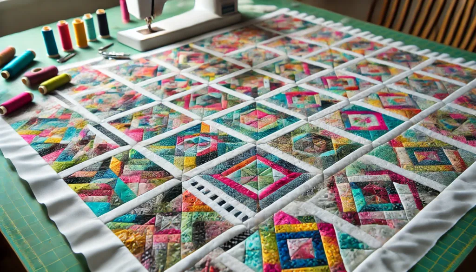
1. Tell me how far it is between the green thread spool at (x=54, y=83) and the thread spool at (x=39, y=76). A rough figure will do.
about 4 centimetres
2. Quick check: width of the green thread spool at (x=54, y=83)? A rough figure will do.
about 2 centimetres
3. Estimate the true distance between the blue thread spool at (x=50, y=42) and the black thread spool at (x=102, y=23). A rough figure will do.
about 12 centimetres
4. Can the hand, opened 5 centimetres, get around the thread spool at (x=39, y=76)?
yes
